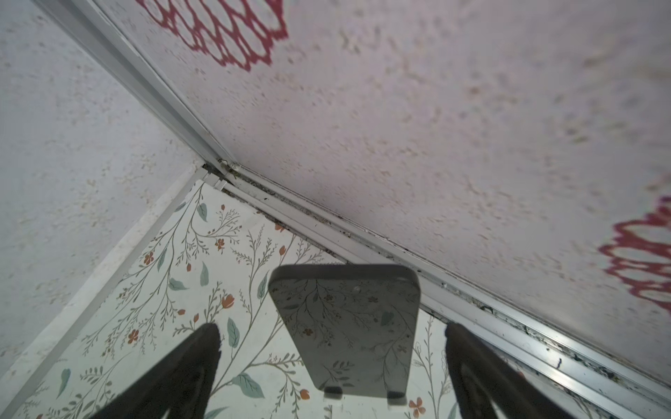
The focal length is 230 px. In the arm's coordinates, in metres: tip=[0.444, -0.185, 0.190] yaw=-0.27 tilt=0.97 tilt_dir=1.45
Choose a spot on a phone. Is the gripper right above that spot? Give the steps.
Phone: pixel (348, 309)
Spot straight below the gripper: (345, 336)
Error right in the picture ≈ 0.004 m
Error up in the picture ≈ 0.011 m
Picture right, in the arm's axes = (cos(yaw), sin(yaw)) = (cos(-0.27), sin(-0.27)) = (0.964, -0.267)
Picture up, in the arm's axes = (-sin(yaw), cos(yaw)) = (0.267, 0.964)
Move = error right * picture right + error up * picture up = 0.004 * (0.964, -0.267) + 0.011 * (0.267, 0.964) = (0.007, 0.010) m
Goal = tip + move = (0.444, -0.185) + (0.007, 0.010) = (0.451, -0.175) m
Distance to move = sqrt(0.007^2 + 0.010^2) = 0.012 m
Lined up (within 0.02 m)? 0.012 < 0.02, so yes
